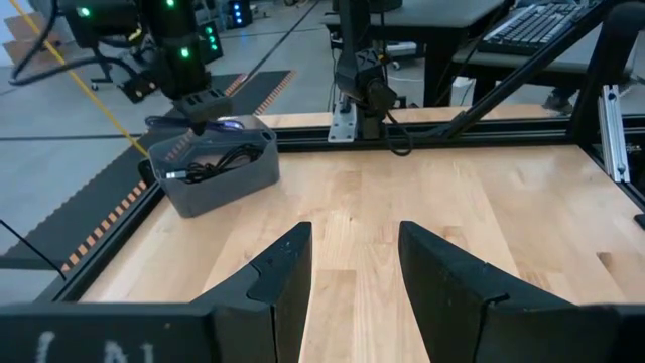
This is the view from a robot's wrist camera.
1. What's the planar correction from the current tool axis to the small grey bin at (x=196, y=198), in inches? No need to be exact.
Left 8 in and down 5 in
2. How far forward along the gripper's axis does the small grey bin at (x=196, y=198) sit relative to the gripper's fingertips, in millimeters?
367 mm
